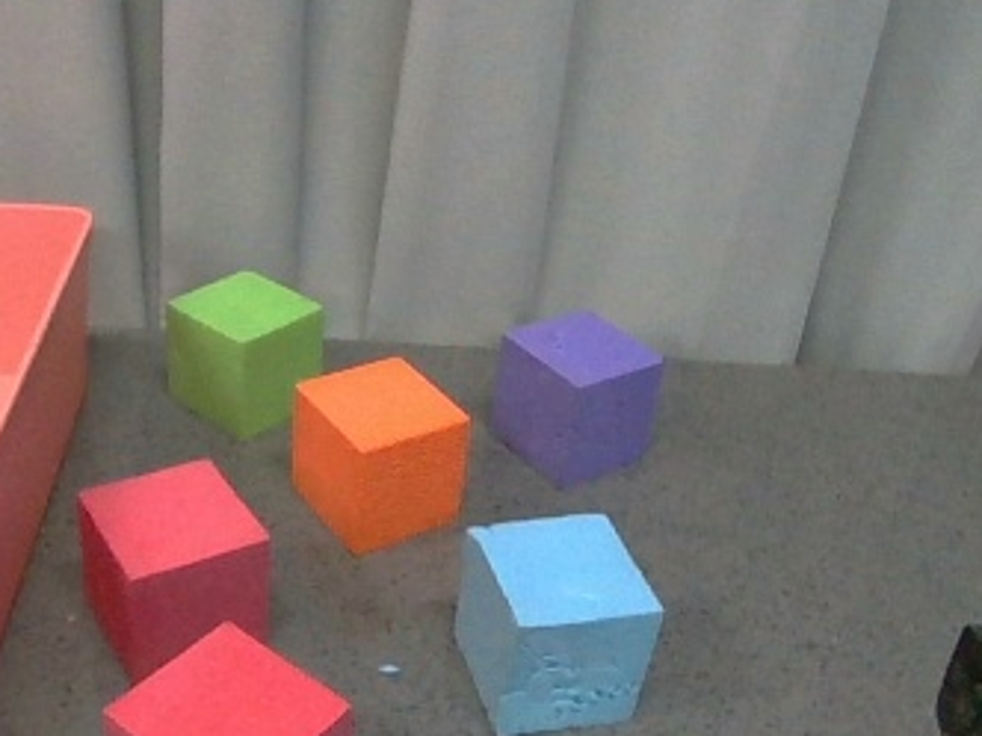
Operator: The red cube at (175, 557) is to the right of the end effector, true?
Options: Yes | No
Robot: No
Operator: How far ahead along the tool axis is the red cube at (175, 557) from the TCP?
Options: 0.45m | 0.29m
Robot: 0.29m
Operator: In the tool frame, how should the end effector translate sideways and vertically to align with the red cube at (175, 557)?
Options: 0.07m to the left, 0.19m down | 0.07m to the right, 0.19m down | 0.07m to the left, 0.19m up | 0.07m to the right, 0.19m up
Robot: 0.07m to the left, 0.19m down
